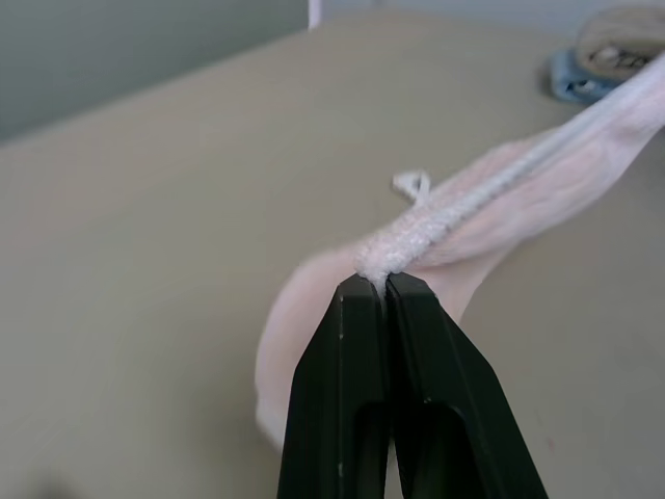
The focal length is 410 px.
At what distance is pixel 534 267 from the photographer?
28.0cm

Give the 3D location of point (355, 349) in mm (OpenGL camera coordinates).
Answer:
(3, -16, -66)

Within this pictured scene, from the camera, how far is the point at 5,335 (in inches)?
10.50

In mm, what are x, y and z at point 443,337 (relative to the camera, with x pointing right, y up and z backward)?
(18, -14, -68)

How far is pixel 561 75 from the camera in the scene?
1.511ft

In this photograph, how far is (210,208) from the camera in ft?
1.13

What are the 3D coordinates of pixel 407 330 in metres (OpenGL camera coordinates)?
(0.012, -0.013, -0.069)

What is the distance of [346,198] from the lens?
1.126 feet

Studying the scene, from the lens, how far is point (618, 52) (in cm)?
41.9

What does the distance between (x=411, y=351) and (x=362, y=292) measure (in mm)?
19

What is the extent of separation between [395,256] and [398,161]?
296 mm

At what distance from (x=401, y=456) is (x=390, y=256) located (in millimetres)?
43

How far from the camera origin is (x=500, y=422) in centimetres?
6.0

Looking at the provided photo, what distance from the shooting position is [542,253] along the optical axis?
28.9 centimetres

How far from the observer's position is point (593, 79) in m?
0.44

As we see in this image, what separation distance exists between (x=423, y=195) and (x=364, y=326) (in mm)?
284
